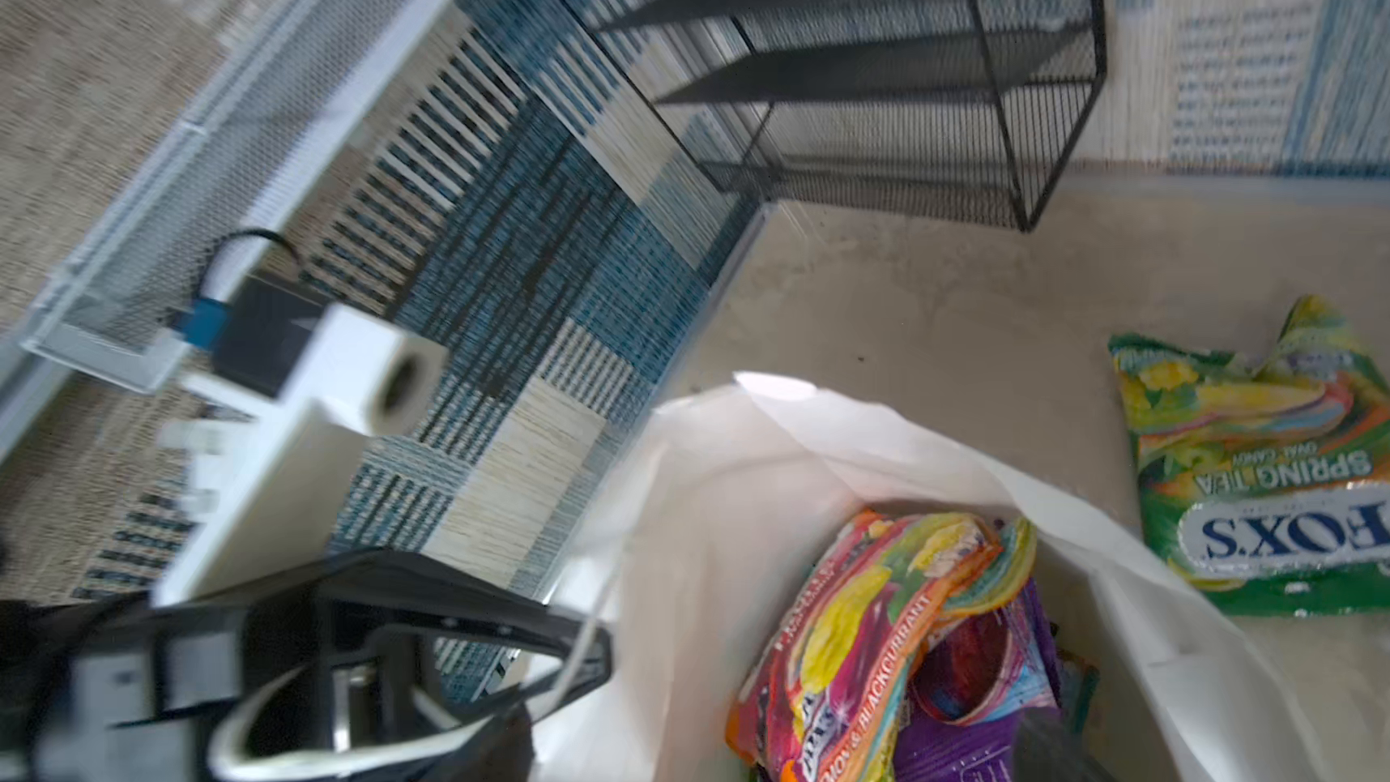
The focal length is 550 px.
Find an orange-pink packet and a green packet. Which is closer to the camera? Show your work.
Orange-pink packet: at (859, 629), depth ≈ 18.8 cm
Green packet: at (1297, 476), depth ≈ 27.9 cm
Comparison: 18.8 < 27.9
Closer: orange-pink packet
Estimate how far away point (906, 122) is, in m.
0.543
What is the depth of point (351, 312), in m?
0.156
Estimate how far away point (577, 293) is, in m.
0.602
